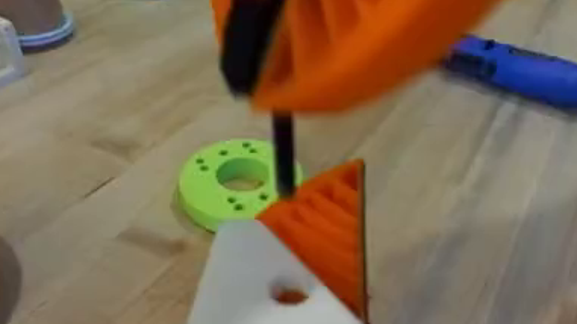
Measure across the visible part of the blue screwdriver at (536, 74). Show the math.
True size ~ 4.3 cm
Endpoints: (530, 97), (543, 55)
Size in pixels = sqrt((543 - 530)**2 + (97 - 55)**2) = 44 px
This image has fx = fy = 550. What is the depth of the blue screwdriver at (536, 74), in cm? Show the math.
Distance = focal length * true size / size in pixels = 550 * 4.3 / 44 = 53.8 cm
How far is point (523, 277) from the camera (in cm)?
37.7
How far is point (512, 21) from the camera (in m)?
0.722
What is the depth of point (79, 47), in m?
0.546
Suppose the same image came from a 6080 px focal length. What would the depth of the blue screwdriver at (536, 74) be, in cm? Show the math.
Distance = focal length * true size / size in pixels = 6080 * 4.3 / 44 = 594.2 cm
